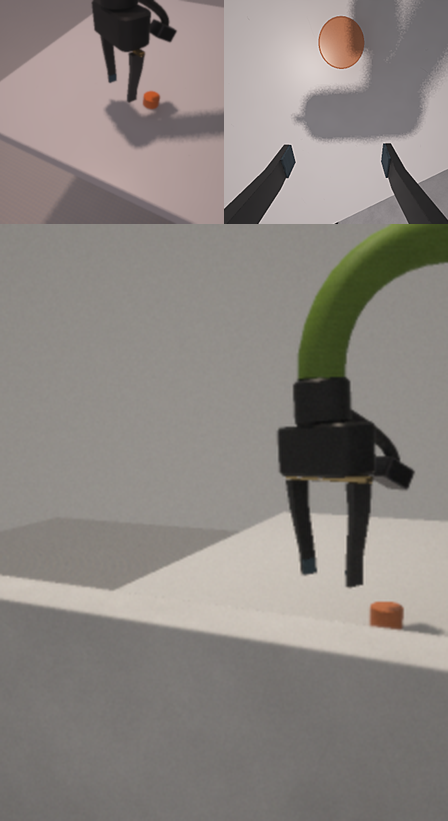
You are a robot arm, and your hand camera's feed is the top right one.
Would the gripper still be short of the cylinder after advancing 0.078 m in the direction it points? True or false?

False

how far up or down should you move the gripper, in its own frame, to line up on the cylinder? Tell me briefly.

Target offset 0.075 m up.

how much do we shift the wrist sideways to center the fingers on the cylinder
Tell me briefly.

Roughly 0.002 m right.

